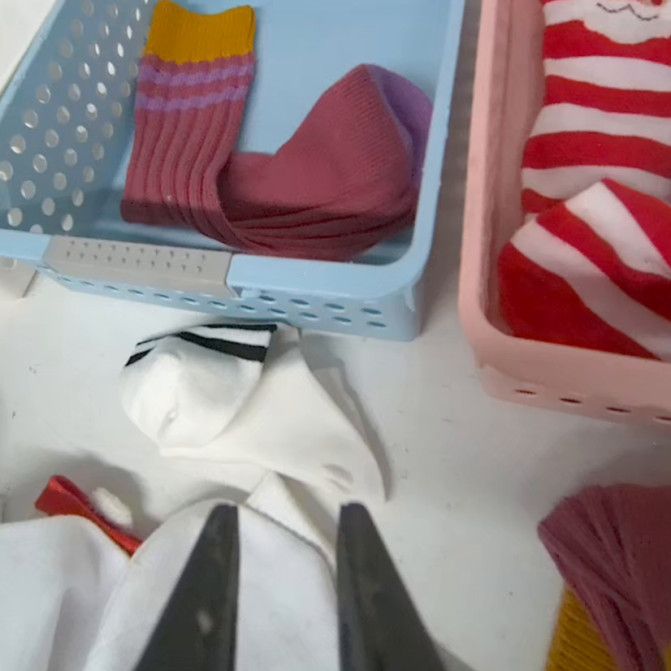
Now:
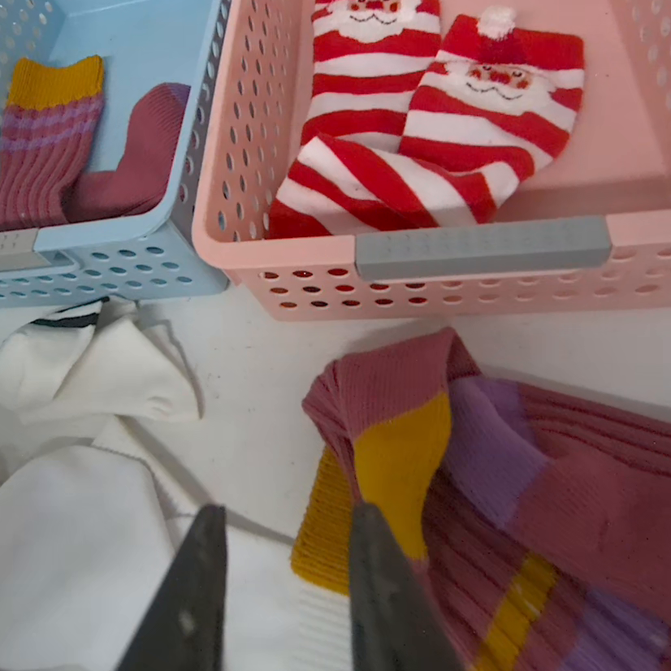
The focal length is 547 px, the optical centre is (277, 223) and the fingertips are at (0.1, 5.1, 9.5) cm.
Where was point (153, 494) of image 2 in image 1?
[332, 596]
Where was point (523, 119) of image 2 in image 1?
out of view
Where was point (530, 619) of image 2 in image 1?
out of view
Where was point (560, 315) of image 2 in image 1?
out of view
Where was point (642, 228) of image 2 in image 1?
out of view
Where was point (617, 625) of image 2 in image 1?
out of view
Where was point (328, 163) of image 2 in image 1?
[612, 220]
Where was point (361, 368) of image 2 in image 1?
[661, 524]
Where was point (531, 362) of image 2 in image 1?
out of view
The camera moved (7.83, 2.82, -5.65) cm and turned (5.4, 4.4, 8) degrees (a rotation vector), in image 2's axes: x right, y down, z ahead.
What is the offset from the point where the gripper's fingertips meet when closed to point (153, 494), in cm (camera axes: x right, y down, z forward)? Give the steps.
Match in image 1: (332, 596)
Lens distortion: small
Corrected for the turn = (332, 596) rotated by (-5.4, -4.4, -8) degrees = (351, 664)
Disparity in x = 351 − 153 = 198 px
Pixels from centre = 351 − 277 = 74 px
Depth = (focal length × move right − pixels from centre × move ahead) / disparity = (547 × 7.83 − 74 × (-5.65)) / 198 = (4283.01 − (-418.1)) / 198 = 4701.11 / 198 = 23.7 cm
Right of the camera ≈ -5.4 cm
Down from the camera ≈ 11.0 cm
From the fingertips = (right, down, depth) − fingertips = (-5.4, 11.0, 23.7) − (0.1, 5.1, 9.5) = (-5.5, 5.9, 14.2) cm
Is that point where the fingertips would close? no
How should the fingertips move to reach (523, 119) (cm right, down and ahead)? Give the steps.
Match in image 1: out of view, so can't triangulate
Depth by eye ≈ 27.1 cm
Right of the camera ≈ 12.2 cm
Down from the camera ≈ -4.8 cm
From the fingertips = (right, down, depth) − fingertips = (12.2, -4.8, 27.1) − (0.1, 5.1, 9.5) = (12.1, -9.9, 17.6) cm
Is that point where the fingertips would close? no
